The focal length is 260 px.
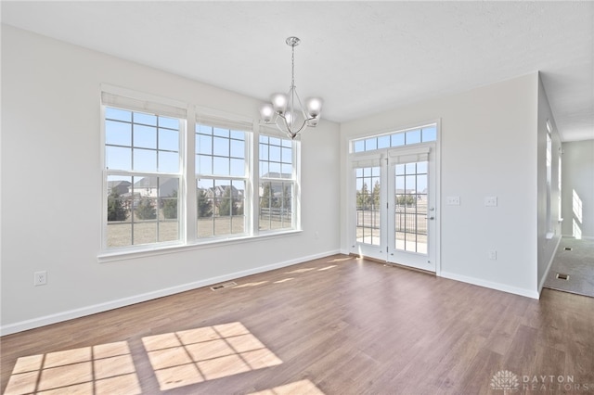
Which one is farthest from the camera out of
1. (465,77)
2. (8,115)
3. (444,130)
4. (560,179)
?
(560,179)

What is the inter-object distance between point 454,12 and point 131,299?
4309mm

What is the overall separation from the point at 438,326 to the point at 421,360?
2.08 feet

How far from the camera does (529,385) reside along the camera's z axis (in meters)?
1.74

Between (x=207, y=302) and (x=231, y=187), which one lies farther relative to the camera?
(x=231, y=187)

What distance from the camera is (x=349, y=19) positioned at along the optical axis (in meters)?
2.27

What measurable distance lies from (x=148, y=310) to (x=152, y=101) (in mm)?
2428

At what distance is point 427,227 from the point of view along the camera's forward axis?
4.24 m

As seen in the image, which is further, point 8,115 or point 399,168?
point 399,168

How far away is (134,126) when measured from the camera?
10.2 feet

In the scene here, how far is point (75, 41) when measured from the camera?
2.62 meters

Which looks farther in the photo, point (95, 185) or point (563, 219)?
point (563, 219)

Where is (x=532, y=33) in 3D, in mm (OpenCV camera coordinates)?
(2215, -1542, 2459)

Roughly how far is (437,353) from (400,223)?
2.75 metres

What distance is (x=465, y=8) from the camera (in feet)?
7.03

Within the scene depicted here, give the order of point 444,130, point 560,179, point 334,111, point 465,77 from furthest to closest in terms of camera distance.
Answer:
1. point 560,179
2. point 334,111
3. point 444,130
4. point 465,77

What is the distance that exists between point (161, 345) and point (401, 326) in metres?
2.17

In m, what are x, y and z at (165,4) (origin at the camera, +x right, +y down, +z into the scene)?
(-1.06, -1.57, 2.12)

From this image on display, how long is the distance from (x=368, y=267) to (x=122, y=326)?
3570 millimetres

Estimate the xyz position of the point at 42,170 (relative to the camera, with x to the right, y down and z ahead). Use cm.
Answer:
(-246, -26, 252)

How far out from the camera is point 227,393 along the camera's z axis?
5.49 ft

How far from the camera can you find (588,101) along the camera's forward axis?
421 centimetres

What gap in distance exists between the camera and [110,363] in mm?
1973
